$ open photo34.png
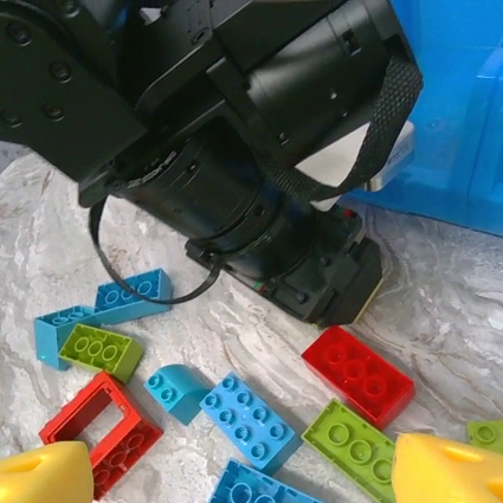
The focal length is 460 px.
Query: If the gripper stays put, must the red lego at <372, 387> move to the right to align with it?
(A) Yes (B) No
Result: B
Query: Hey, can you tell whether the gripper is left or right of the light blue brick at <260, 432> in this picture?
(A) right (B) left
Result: B
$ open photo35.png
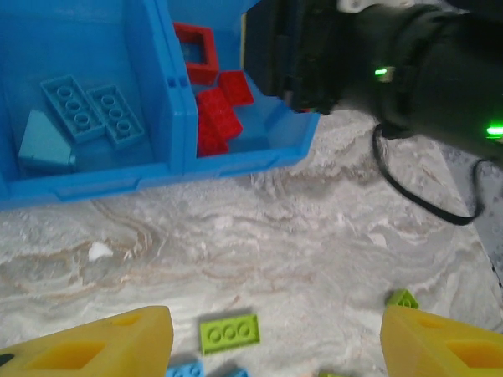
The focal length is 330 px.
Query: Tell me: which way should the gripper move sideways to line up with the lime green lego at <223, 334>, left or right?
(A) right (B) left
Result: B
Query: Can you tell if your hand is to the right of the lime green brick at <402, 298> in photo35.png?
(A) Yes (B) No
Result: B
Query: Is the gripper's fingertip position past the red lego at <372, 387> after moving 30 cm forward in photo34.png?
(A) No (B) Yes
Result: B
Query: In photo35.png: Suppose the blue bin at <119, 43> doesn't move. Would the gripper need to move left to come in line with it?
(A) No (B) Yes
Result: B
